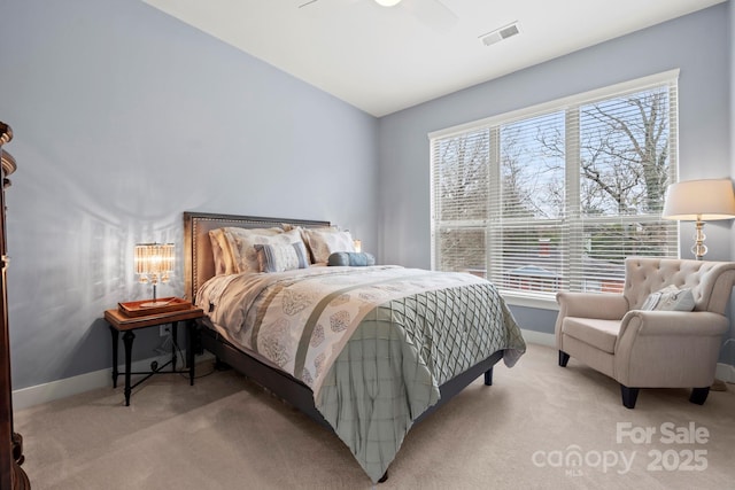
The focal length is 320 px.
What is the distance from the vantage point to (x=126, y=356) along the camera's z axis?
2.07 metres

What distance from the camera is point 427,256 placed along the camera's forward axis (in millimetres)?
4289

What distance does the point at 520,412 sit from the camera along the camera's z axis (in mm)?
2002

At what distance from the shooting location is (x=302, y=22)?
2750mm

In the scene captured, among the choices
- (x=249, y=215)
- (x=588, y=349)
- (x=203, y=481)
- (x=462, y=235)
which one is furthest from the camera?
(x=462, y=235)

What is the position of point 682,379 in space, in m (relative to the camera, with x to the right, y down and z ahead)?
(1.97, 0.84, 2.02)

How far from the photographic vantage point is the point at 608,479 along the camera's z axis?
1451 mm

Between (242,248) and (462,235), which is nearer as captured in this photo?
(242,248)

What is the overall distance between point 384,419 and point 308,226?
265 cm

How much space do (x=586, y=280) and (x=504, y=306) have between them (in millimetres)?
1346

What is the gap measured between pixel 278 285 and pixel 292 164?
2.00 metres

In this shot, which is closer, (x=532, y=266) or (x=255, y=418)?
(x=255, y=418)

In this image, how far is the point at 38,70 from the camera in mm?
2094

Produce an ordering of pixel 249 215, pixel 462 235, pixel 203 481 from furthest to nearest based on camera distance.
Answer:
pixel 462 235, pixel 249 215, pixel 203 481

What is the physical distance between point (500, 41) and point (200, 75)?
275 centimetres

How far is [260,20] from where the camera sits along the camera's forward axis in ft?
8.91

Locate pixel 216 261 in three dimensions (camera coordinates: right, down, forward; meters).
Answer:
(-1.33, 0.14, 2.84)

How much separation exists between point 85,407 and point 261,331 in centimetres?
128

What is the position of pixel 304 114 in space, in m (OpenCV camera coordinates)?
(-0.73, -1.53, 3.78)

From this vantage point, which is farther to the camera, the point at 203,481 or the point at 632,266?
the point at 632,266

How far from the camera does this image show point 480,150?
386 cm

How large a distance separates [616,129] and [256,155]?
3.45m

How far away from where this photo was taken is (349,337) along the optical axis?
1.45 meters
